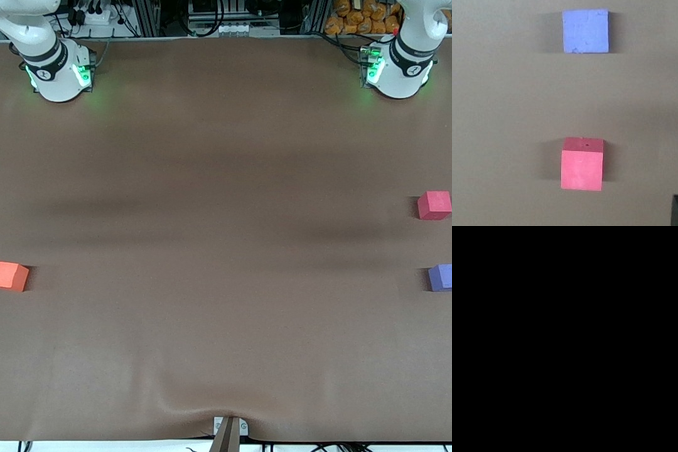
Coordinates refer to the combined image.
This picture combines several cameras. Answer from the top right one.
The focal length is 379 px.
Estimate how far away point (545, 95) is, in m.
0.594
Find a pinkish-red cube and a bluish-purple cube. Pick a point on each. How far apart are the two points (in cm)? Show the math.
Pinkish-red cube: at (582, 164), depth ≈ 54.8 cm
Bluish-purple cube: at (585, 31), depth ≈ 51.8 cm
Difference in the image plane ≈ 18.9 cm
Depth difference = 54.8 − 51.8 = 3.0 cm
Distance = √(difference in the image plane² + depth difference²) = √(18.9² + 3.0²) = 19.1 cm
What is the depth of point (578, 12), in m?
0.515
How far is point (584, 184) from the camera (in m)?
0.552
